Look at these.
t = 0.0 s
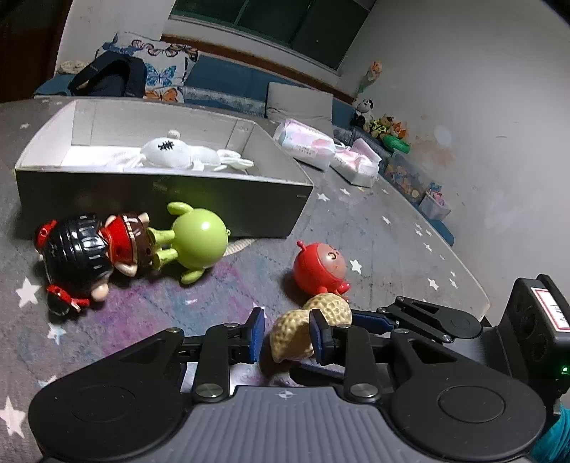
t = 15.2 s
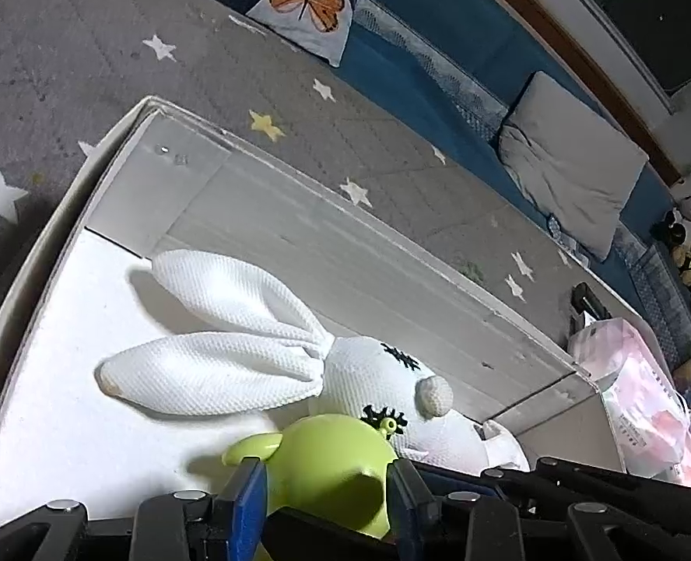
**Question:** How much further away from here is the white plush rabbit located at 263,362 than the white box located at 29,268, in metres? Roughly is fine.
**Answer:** 0.08 meters

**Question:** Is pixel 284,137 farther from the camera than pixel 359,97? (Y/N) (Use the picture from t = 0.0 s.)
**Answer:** N

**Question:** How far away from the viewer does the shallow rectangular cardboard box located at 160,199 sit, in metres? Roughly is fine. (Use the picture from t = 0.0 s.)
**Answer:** 0.19 meters

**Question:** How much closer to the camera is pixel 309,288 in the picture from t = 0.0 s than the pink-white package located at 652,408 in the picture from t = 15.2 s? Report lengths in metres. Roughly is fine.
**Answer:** 0.18 meters

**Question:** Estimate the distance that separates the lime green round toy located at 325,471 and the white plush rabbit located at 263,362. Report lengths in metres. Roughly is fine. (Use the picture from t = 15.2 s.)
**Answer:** 0.05 meters

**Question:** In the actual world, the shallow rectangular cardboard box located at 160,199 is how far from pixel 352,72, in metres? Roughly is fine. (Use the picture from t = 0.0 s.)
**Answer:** 3.13 meters

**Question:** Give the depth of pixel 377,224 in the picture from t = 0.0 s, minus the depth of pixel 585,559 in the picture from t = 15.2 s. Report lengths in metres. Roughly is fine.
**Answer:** 0.37 meters

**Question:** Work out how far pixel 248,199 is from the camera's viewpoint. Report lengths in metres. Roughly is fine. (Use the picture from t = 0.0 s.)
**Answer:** 0.24 meters

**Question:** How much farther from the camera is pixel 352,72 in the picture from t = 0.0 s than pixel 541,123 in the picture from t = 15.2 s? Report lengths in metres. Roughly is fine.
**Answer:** 0.60 meters

